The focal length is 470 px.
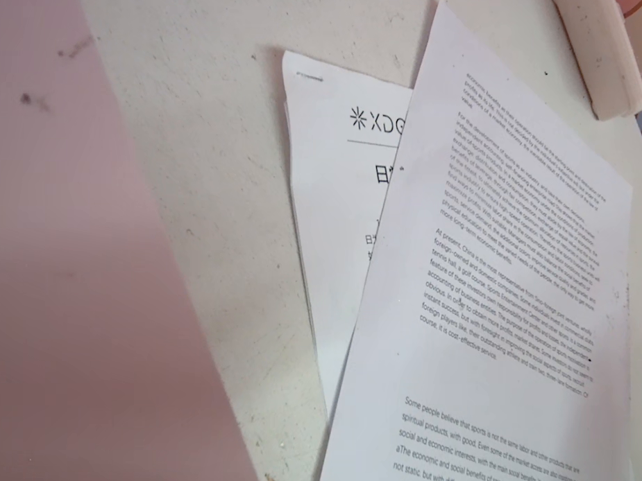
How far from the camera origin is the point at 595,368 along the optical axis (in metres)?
0.276

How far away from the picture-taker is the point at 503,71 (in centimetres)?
29.6

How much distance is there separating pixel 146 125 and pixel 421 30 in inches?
6.51

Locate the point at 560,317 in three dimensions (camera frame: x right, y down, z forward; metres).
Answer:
(0.149, 0.045, 0.269)

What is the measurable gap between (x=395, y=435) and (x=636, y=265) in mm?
264

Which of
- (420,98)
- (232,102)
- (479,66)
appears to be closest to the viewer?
(232,102)

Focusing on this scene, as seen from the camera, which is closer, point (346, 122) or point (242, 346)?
point (242, 346)

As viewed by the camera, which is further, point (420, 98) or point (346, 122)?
point (420, 98)

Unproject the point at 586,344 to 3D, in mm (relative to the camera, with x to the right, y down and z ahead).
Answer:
(172, 63, 276)

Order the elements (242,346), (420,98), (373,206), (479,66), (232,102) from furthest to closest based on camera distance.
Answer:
(479,66) → (420,98) → (373,206) → (232,102) → (242,346)

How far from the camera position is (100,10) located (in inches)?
6.95

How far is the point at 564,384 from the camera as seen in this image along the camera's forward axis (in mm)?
256

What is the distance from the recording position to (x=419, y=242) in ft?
0.736

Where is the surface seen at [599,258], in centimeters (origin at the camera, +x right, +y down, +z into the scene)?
(19.9, 1.2, 30.7)

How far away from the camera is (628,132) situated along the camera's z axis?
1.245ft

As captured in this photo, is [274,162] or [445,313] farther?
[445,313]

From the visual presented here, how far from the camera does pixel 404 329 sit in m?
0.207

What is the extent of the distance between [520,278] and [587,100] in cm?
18.1

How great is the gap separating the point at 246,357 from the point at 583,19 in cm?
32.8

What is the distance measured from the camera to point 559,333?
26.5 centimetres

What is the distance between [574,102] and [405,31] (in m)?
0.167

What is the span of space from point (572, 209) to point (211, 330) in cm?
25.6

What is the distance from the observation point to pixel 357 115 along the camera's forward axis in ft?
0.734
